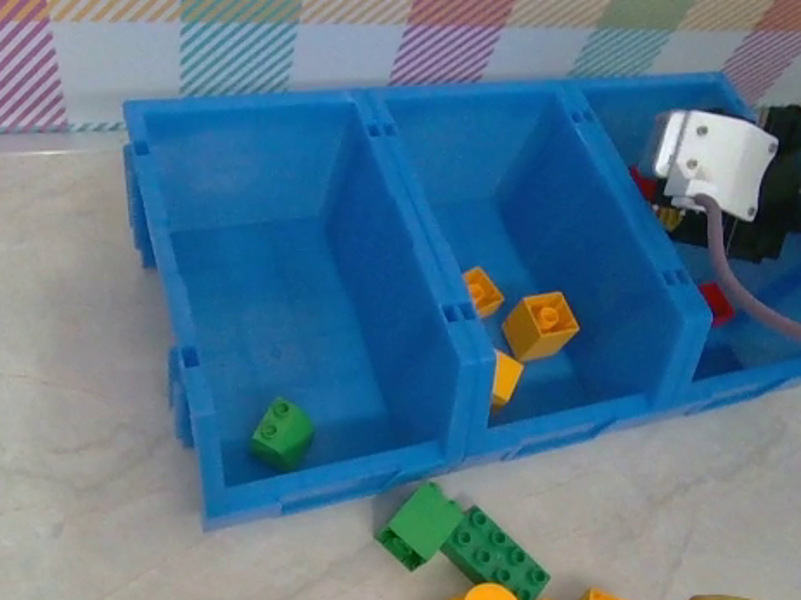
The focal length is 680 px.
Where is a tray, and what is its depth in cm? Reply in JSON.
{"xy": [303, 490], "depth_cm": 36.9}
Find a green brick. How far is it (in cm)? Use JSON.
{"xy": [284, 429], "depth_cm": 40.9}
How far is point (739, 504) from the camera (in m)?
0.488
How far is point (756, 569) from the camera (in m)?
0.467
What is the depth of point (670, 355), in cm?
41.8
